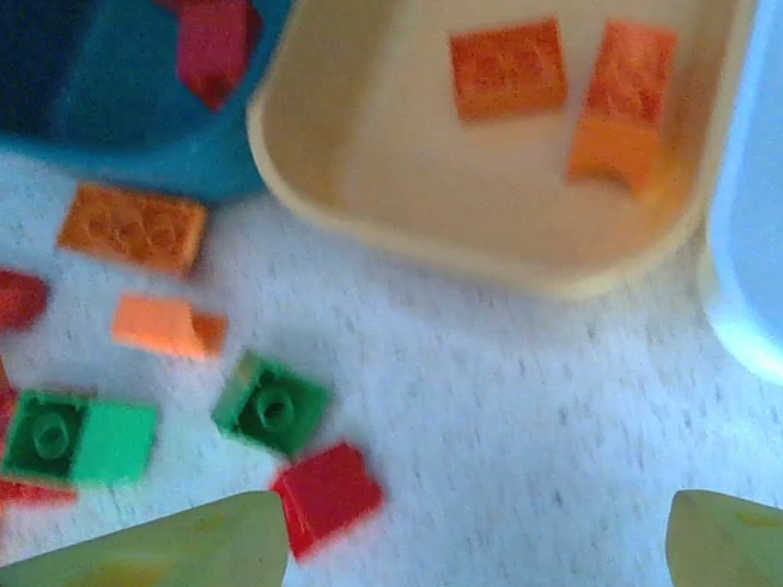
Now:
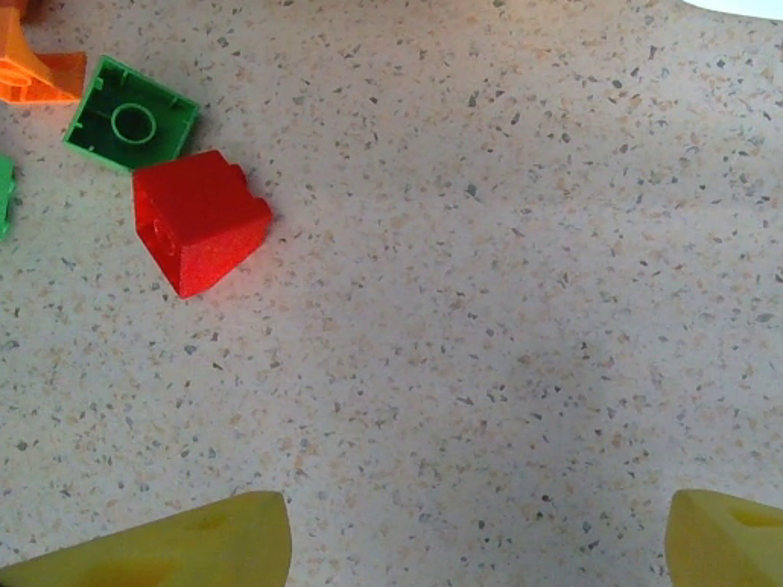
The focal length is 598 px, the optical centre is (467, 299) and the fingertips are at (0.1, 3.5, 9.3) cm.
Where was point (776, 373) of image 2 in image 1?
out of view
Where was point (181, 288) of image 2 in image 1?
[300, 556]
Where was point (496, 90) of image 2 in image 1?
[584, 411]
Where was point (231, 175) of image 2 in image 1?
[353, 461]
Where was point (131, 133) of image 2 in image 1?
[274, 420]
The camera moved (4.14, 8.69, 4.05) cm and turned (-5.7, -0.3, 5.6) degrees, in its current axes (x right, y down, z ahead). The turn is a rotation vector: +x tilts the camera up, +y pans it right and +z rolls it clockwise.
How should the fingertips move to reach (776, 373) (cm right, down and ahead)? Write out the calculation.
Same point in image 1: out of view, so can't triangulate
Depth by eye ≈ 17.5 cm
Right of the camera = (x - centre x) · depth / focal length = (776 - 467) · 17.5 / 598 = 9.0 cm
Down from the camera = (y - centre y) · depth / focal length = (373 - 299) · 17.5 / 598 = 2.2 cm
Offset = (right, down, depth) - fingertips = (9.0, 2.2, 17.5) - (0.1, 3.5, 9.3) = (8.9, -1.3, 8.2) cm
Between the fingers? no
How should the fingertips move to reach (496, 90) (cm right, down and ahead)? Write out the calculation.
Same point in image 1: (584, 411)
Lens distortion: small
Without the rotation = (584, 411) rotated by (5.7, 0.3, -5.6) degrees = (593, 339)
Parallax in y = 339 - 90 = 249 px
Pixels from centre = 339 - 299 = 40 px
Depth = (focal length · move down - pixels from centre · move ahead) / parallax = (598 · 8.69 - 40 · 4.05) / 249 = (5196.62 - 162) / 249 = 5034.62 / 249 = 20.2 cm
Right of the camera = (x - centre x) · depth / focal length = (496 - 467) · 20.2 / 598 = 1.0 cm
Down from the camera = (y - centre y) · depth / focal length = (90 - 299) · 20.2 / 598 = -7.1 cm
Offset = (right, down, depth) - fingertips = (1.0, -7.1, 20.2) - (0.1, 3.5, 9.3) = (0.9, -10.6, 10.9) cm
Between the fingers? no
